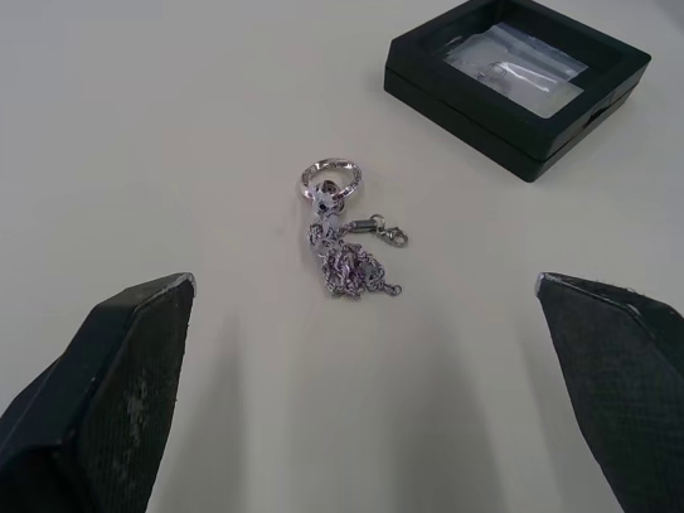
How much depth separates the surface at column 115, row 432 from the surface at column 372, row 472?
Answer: 4.7cm
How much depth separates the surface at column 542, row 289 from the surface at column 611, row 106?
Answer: 8.1cm
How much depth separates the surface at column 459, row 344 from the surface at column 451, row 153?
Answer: 4.3cm
